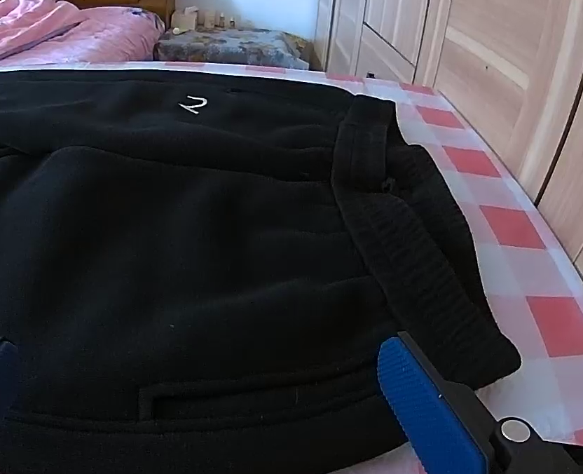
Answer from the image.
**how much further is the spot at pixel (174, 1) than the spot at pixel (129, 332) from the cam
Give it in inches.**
54.5

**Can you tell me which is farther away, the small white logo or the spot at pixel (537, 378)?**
small white logo

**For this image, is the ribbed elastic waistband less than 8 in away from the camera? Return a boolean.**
False

